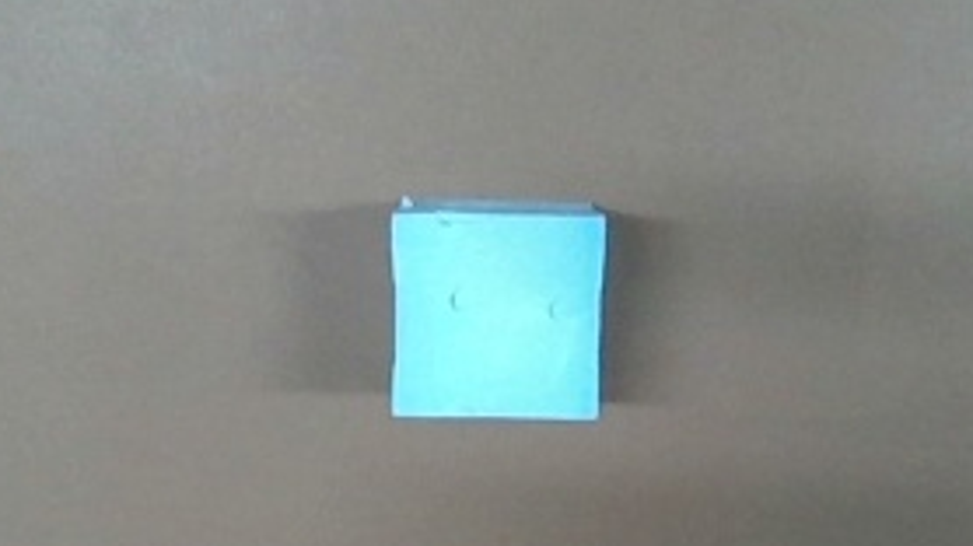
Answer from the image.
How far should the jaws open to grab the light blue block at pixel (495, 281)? About 2.3 in.
